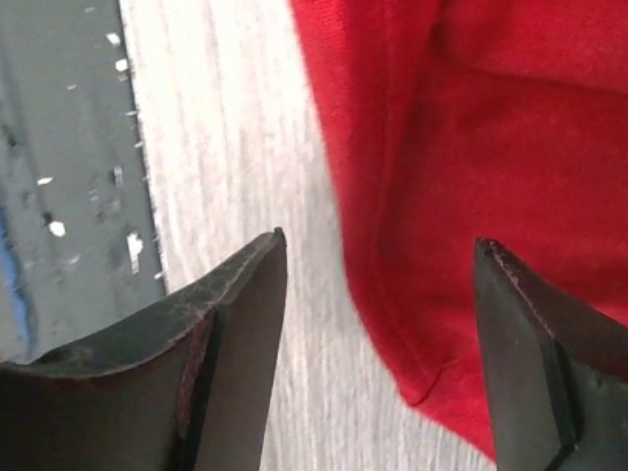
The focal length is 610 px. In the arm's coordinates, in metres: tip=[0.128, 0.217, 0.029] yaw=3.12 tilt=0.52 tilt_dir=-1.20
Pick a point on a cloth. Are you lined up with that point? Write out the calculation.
Cloth: at (590, 25)
Going straight down, the gripper lands at: (377, 250)
Offset right in the image ≈ 0.044 m
Offset up in the image ≈ 0.056 m
Image right, in the arm's axes = (cos(yaw), sin(yaw)) = (cos(3.12), sin(3.12)) = (-1.000, 0.022)
Image up, in the arm's axes = (-sin(yaw), cos(yaw)) = (-0.022, -1.000)
Move = offset right * image right + offset up * image up = 0.044 * (-1.000, 0.022) + 0.056 * (-0.022, -1.000) = (-0.045, -0.055) m
New position = tip + move = (0.128, 0.217) + (-0.045, -0.055) = (0.083, 0.162) m
Distance to move = sqrt((-0.045)^2 + (-0.055)^2) = 0.071 m
Lined up (within 0.02 m)? 0.071 >= 0.02, so no
